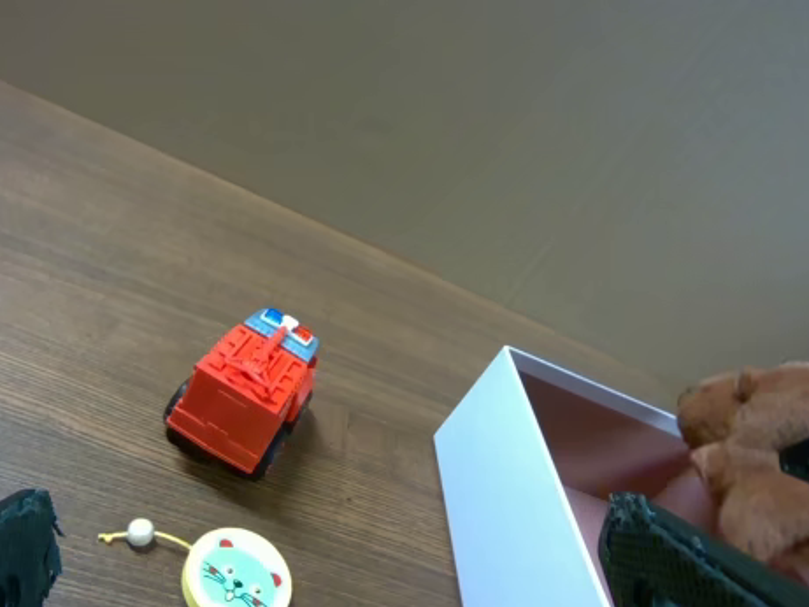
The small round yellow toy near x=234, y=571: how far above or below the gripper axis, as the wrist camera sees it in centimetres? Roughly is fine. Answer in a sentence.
Go 14 centimeters down.
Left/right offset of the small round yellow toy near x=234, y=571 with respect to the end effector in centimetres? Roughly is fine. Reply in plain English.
Roughly 4 centimeters left for the small round yellow toy near x=234, y=571.
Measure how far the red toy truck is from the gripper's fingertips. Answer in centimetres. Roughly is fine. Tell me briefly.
18 centimeters away.
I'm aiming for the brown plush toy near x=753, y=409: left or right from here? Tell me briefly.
Right!
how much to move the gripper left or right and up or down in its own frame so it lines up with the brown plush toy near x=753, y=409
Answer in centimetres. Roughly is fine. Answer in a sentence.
The in-plane displacement from the gripper axis to the brown plush toy near x=753, y=409 amounts to 23 centimeters right and 11 centimeters down.
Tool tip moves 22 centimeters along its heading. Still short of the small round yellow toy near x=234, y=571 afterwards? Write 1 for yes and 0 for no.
0
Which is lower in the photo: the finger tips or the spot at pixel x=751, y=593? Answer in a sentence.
The spot at pixel x=751, y=593 is lower in the photo.
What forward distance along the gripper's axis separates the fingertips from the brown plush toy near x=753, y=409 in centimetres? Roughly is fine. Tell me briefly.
19 centimeters in the pointing direction.
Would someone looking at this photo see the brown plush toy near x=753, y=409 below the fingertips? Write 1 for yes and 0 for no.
0.
